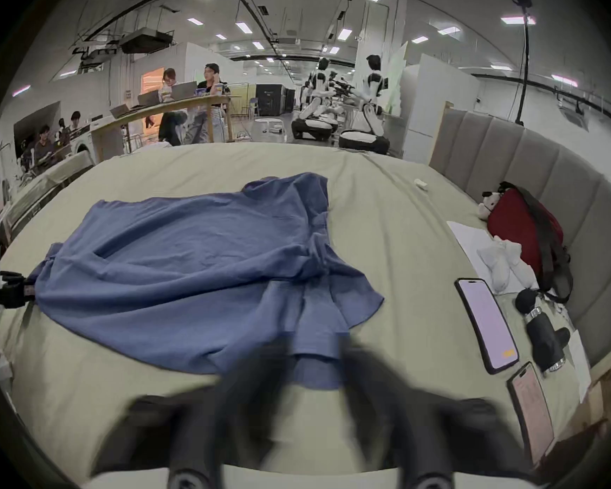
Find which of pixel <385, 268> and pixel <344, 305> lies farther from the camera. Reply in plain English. pixel <385, 268>
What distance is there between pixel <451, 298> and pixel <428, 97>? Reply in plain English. Just about 3039 millimeters.
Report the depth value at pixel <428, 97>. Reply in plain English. Depth: 1893 millimeters.
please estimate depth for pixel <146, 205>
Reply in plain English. I'd say 337 millimeters.
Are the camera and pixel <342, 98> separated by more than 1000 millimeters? yes
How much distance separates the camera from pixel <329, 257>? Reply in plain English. Approximately 249 millimeters.
